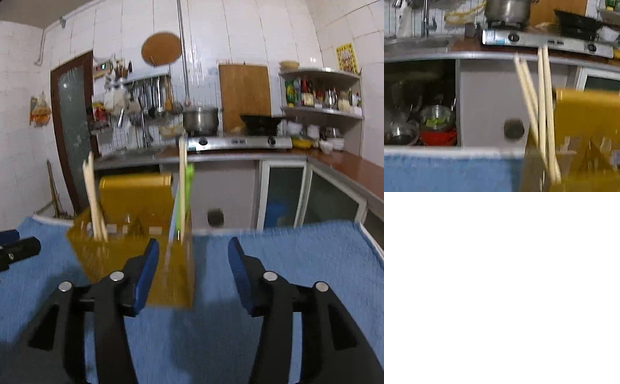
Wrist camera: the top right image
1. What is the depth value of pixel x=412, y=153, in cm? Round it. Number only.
34
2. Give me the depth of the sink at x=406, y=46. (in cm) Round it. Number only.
109
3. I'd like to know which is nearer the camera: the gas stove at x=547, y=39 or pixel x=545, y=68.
pixel x=545, y=68
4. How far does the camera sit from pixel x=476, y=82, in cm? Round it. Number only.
110
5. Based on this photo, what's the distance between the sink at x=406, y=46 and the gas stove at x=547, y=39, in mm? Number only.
717
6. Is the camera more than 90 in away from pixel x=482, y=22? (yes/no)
no
